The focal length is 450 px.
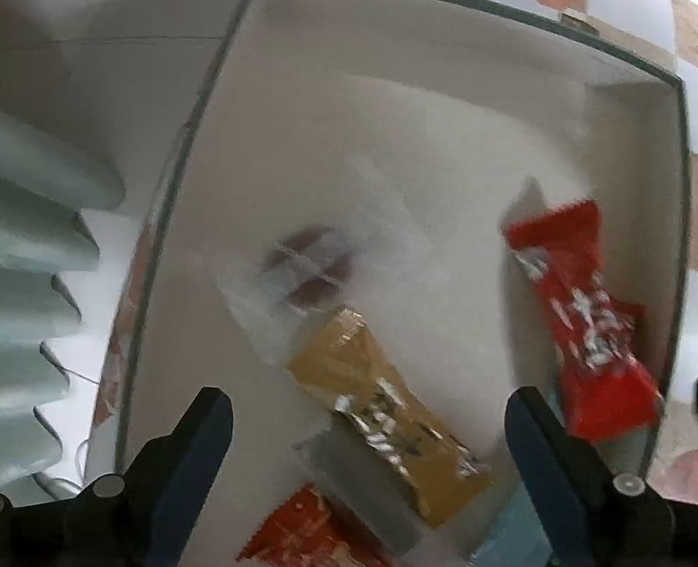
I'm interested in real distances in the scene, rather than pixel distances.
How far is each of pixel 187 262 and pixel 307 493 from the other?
0.368 ft

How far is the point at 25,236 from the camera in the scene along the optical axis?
1.984ft

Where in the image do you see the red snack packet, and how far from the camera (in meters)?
[581,321], 0.163 meters

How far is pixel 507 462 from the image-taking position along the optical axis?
0.181 m

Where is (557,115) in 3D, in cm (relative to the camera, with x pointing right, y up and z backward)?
(10.3, 8.4, -19.6)

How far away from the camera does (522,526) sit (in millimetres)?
165

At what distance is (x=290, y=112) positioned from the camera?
201 millimetres

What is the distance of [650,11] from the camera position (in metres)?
0.204

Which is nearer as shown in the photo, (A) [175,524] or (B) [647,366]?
(A) [175,524]

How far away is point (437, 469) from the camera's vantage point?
168 mm

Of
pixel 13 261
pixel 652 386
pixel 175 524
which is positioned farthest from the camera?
pixel 13 261

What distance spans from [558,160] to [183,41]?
95.8 centimetres

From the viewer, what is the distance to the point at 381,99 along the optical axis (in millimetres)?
200

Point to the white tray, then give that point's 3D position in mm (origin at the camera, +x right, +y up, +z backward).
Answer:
(453, 20), at (48, 124, -184)

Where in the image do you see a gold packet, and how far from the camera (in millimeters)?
(387,409), 171 millimeters

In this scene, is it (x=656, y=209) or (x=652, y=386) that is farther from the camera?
(x=656, y=209)

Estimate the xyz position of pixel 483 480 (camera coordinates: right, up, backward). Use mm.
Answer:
(56, -83, -172)

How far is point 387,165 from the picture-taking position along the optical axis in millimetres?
197

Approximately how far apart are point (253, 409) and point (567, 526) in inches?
5.79

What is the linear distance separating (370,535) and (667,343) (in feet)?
0.489
